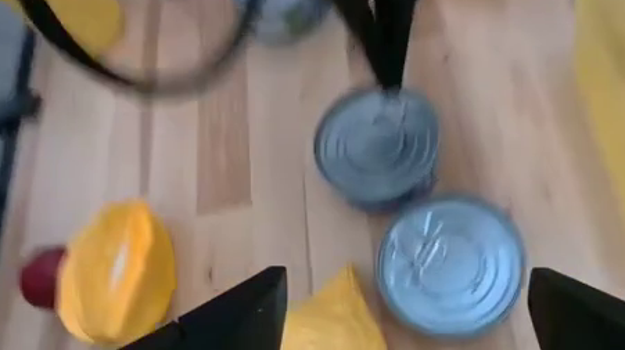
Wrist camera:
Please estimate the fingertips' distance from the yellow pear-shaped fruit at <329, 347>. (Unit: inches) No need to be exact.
6 inches
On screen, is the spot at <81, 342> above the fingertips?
No
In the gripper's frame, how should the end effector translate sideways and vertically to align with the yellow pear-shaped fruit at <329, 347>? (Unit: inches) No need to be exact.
Left 1 inch, then down 4 inches
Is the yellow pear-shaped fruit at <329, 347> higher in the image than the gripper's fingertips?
No
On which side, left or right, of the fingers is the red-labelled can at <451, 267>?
Right
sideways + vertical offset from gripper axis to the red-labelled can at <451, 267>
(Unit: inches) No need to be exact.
Right 2 inches and down 3 inches
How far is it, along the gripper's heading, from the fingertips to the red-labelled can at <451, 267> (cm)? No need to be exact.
14 centimeters
